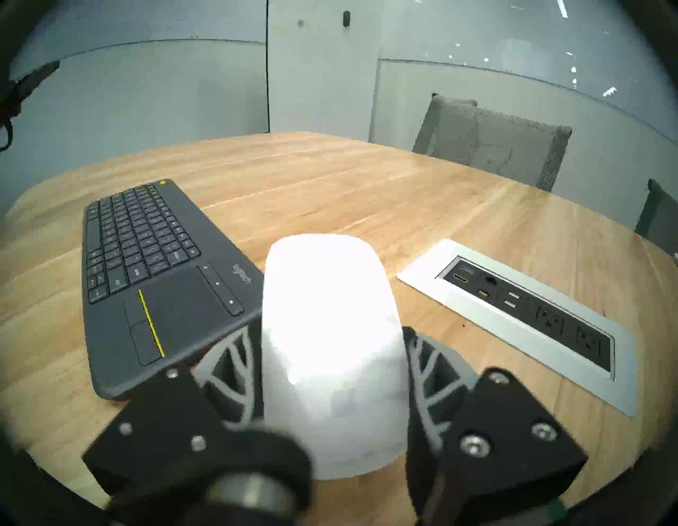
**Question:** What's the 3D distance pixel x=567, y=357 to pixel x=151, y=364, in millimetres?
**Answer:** 309

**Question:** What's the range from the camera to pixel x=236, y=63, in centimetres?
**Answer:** 173.2

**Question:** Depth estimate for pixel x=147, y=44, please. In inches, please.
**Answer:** 49.9

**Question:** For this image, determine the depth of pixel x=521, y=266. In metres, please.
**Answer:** 0.290

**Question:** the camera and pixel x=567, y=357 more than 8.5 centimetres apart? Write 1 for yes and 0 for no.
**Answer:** 1

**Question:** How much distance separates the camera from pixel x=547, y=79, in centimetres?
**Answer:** 156.4

